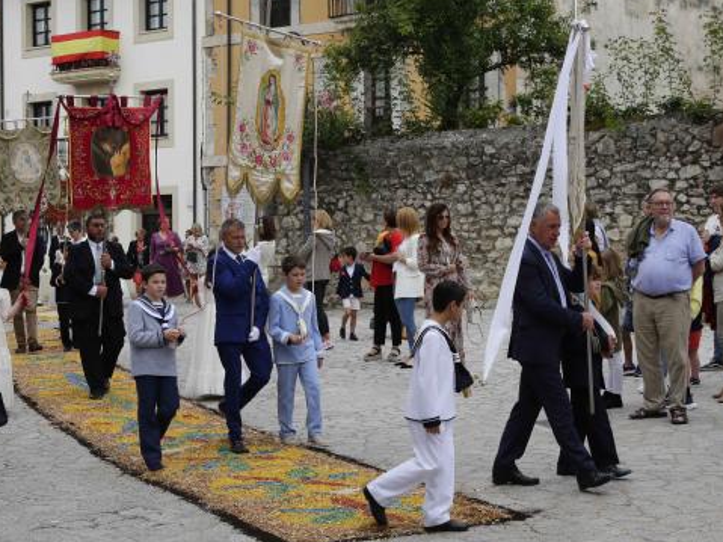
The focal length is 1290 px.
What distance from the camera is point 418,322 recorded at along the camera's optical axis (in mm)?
17606

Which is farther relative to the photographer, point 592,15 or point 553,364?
point 592,15

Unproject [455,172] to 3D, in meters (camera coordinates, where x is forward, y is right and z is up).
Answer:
(23.02, 1.66, 1.75)

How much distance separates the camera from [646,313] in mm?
10217

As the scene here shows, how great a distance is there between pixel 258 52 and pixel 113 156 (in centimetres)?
456

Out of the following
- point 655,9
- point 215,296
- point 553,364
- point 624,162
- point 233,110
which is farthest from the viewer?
point 655,9

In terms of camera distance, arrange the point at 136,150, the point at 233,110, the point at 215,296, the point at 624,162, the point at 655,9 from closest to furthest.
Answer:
1. the point at 215,296
2. the point at 233,110
3. the point at 136,150
4. the point at 624,162
5. the point at 655,9

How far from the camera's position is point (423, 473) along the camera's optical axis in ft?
22.6

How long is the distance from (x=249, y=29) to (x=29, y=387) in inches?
168

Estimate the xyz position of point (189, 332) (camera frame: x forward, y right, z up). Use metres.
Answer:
(16.33, -2.18, -0.78)

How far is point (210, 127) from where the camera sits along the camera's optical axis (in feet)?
115

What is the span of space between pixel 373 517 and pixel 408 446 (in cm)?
246

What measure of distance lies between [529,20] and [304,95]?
39.7ft

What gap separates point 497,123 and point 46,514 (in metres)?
19.0

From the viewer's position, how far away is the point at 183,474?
8.57m

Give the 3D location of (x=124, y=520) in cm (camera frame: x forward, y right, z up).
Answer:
(736, -135, -142)

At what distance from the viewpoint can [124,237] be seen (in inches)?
1433

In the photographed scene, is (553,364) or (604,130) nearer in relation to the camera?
(553,364)

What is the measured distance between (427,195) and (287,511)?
16362 millimetres

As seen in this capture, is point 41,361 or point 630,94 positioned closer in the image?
point 41,361

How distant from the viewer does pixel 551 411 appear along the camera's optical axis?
306 inches

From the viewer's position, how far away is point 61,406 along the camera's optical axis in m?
11.8

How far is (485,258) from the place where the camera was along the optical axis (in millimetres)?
22609
